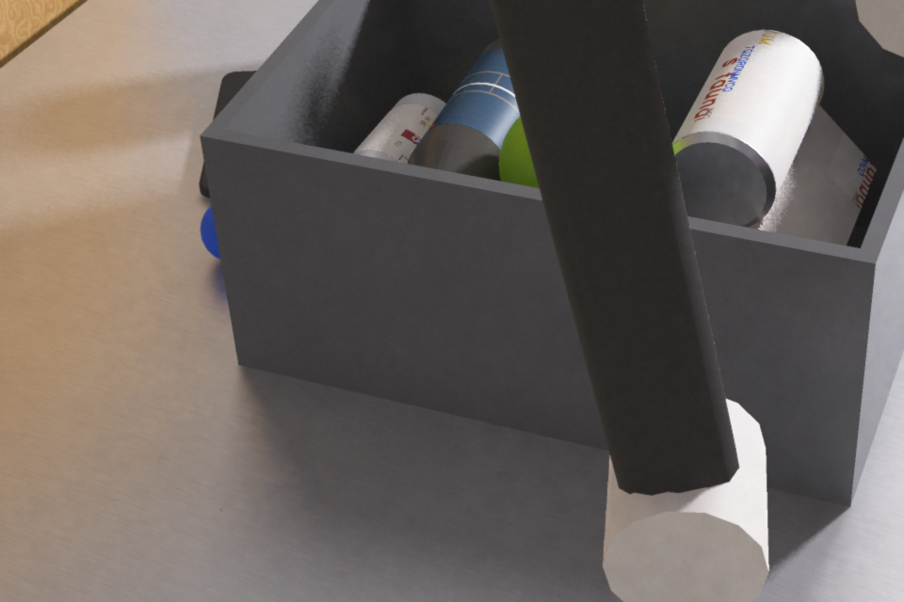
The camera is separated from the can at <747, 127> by 42 in.
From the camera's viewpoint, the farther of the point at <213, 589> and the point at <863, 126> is the point at <863, 126>.
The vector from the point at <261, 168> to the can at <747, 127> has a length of 11 in.
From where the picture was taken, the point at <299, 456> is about 44 in away.
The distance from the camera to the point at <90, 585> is 41 in.
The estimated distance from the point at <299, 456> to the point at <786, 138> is 13 in.
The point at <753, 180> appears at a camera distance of 42 in.
